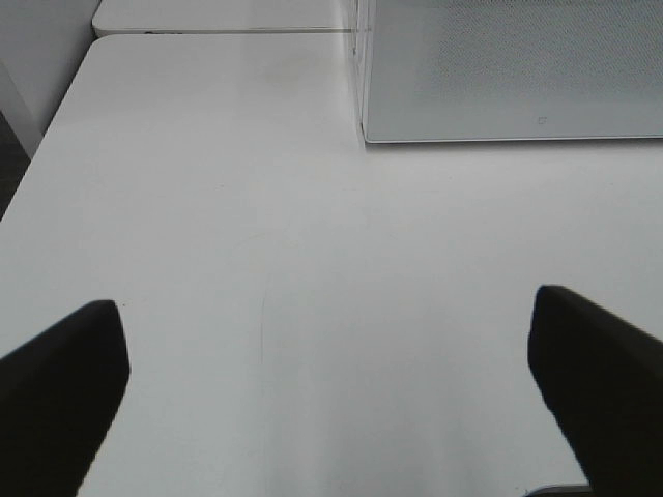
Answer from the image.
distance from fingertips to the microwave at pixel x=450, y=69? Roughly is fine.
40 cm
